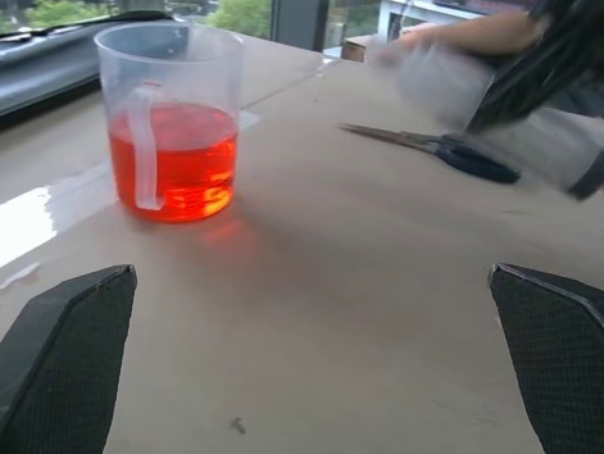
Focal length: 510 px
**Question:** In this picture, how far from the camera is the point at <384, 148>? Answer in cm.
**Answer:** 44.6 centimeters

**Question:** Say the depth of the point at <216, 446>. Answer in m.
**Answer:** 0.185 meters

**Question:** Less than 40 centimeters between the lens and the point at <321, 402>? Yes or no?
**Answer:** yes

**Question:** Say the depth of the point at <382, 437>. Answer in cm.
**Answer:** 19.7 centimeters

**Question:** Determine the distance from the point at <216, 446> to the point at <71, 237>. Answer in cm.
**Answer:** 16.5 centimeters

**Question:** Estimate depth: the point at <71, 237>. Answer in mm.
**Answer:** 289 millimeters

